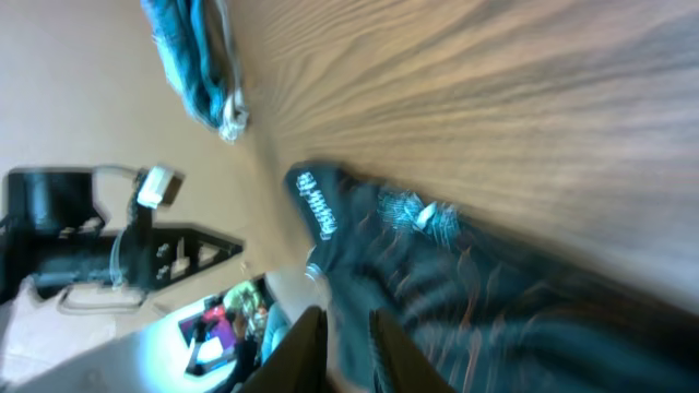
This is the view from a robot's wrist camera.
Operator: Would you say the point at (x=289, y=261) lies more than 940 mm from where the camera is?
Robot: no
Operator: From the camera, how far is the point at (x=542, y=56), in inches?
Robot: 4.3
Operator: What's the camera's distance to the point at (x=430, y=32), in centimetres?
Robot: 14.9
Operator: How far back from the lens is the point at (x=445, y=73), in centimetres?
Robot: 14.8
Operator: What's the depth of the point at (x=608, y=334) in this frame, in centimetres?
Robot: 11.1
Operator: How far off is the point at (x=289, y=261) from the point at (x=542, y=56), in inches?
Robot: 19.6
